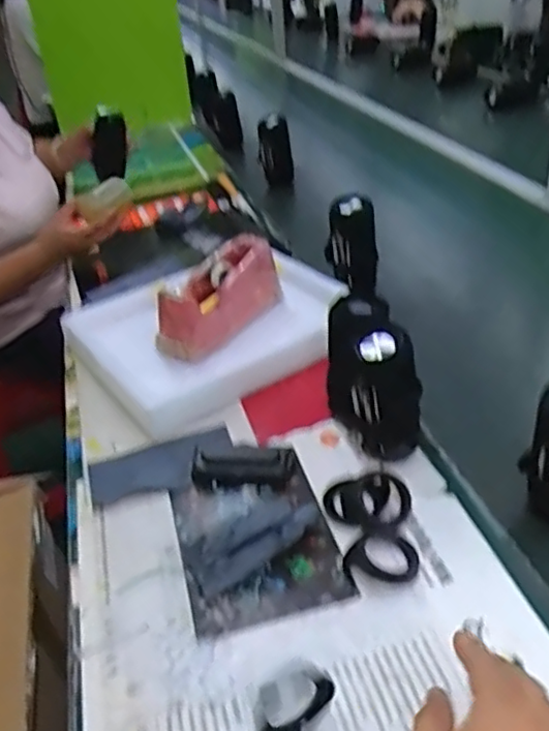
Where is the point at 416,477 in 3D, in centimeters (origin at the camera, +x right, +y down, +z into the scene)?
(14.5, 11.4, 67.7)

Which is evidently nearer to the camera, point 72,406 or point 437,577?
point 437,577

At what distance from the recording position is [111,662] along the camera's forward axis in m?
0.544

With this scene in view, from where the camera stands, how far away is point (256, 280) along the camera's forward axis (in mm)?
923

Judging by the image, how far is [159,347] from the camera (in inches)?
35.09

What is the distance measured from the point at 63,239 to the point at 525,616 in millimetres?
936

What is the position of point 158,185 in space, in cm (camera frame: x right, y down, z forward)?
(-27.1, -42.1, 153.6)

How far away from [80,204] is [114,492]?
0.629 meters

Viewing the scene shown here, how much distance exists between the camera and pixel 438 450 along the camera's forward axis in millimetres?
679

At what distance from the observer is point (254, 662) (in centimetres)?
52.3

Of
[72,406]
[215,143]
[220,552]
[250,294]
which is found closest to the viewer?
[220,552]

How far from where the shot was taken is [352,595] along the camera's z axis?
57.4 centimetres

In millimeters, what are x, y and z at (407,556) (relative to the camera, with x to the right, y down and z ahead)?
(120, 172, 593)

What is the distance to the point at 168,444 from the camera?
751mm

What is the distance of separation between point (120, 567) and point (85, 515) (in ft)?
0.274

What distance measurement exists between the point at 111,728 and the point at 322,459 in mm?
335

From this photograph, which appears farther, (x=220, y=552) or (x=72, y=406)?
(x=72, y=406)

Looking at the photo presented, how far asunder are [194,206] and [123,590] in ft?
2.969

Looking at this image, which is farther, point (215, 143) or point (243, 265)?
point (215, 143)

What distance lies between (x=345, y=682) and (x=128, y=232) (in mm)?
1050

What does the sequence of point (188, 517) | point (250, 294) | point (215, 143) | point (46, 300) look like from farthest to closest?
point (215, 143) → point (46, 300) → point (250, 294) → point (188, 517)

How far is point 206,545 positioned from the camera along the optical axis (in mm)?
604

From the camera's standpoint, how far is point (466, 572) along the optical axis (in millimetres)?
583
